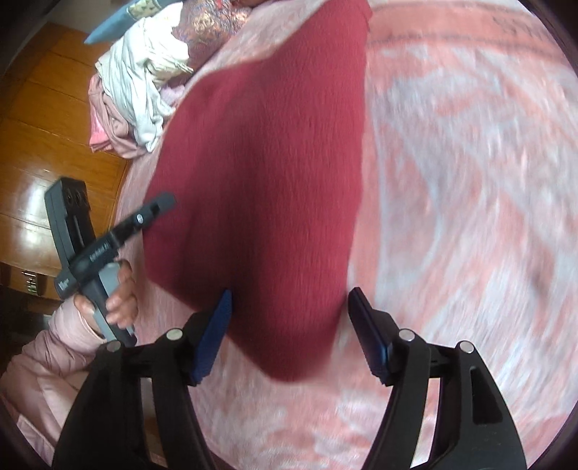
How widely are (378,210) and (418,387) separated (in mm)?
99

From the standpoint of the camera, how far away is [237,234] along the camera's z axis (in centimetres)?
13.6

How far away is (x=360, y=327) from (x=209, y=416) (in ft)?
0.74

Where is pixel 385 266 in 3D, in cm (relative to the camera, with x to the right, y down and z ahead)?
(5.3, 1.6, 11.5)

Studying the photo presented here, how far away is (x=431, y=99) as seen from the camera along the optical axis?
10.9 cm

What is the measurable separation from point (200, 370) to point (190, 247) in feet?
0.40

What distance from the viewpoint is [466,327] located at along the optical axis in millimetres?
80

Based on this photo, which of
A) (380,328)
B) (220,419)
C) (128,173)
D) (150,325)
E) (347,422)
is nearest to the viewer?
(380,328)

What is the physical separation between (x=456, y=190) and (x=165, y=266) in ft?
0.78

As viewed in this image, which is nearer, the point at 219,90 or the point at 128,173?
the point at 219,90

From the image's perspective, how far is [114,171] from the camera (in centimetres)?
145.6

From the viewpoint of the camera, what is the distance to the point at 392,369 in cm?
6.2

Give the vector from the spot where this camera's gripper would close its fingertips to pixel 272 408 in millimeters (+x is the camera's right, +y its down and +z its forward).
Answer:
(-16, 99, 9)

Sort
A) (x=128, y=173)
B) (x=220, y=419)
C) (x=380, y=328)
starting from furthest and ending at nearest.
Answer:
(x=128, y=173) > (x=220, y=419) > (x=380, y=328)

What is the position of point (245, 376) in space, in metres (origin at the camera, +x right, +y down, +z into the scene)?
(-0.039, 0.118, 0.161)

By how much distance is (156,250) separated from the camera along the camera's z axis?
0.19 meters

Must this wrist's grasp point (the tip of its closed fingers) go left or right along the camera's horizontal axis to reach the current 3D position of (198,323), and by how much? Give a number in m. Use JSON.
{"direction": "left", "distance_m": 0.040}

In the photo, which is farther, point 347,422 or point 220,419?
point 220,419

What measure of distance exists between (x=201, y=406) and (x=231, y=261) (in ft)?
0.67

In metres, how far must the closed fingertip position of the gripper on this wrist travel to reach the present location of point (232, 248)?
0.05

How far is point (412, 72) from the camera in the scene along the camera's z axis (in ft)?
0.39

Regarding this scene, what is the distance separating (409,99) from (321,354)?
18.3cm

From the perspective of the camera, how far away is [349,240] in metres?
0.12

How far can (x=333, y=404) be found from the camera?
11.2 centimetres

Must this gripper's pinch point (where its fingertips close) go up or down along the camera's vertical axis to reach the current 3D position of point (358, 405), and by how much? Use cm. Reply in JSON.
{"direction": "down", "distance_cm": 6.6}

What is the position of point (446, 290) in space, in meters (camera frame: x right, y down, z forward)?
(0.081, 0.027, 0.092)

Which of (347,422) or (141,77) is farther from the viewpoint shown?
(141,77)
